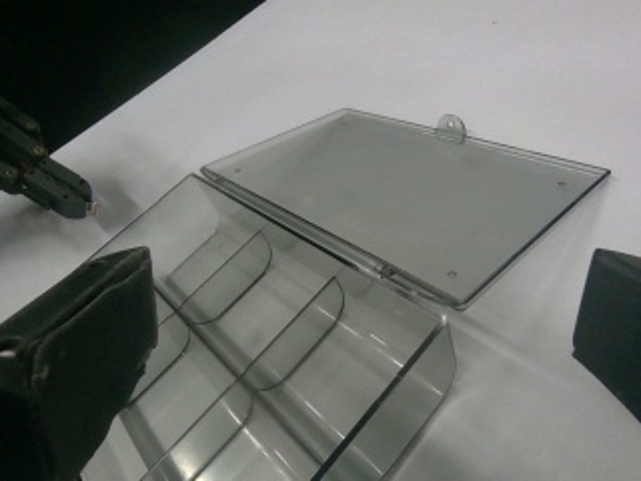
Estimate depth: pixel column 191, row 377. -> 0.22 metres
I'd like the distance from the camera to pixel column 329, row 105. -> 0.35 metres
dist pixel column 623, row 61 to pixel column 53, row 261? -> 0.42 metres
